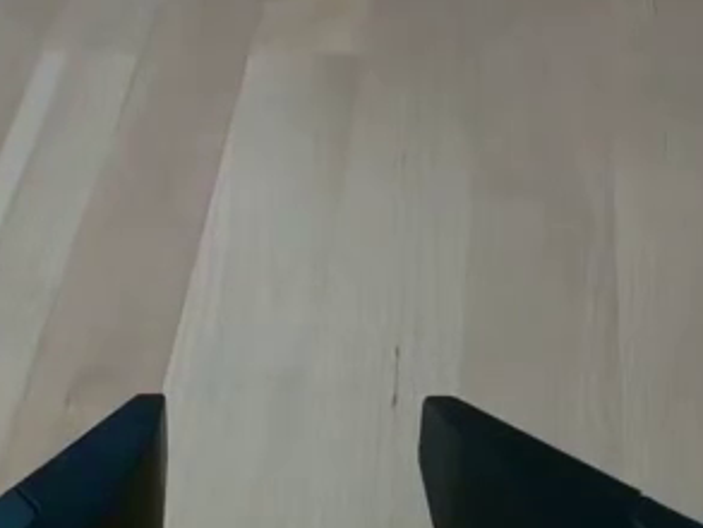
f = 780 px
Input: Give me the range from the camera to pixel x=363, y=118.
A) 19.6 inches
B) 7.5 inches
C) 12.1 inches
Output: C) 12.1 inches
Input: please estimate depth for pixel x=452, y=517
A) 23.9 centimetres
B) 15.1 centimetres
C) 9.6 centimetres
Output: C) 9.6 centimetres
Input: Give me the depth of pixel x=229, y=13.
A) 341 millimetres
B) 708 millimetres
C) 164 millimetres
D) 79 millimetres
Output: A) 341 millimetres
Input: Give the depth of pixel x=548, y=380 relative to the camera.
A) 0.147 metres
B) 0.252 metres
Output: B) 0.252 metres
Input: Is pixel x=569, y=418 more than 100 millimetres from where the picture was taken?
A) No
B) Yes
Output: B) Yes
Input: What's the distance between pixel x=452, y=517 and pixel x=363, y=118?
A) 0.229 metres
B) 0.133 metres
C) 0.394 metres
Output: A) 0.229 metres
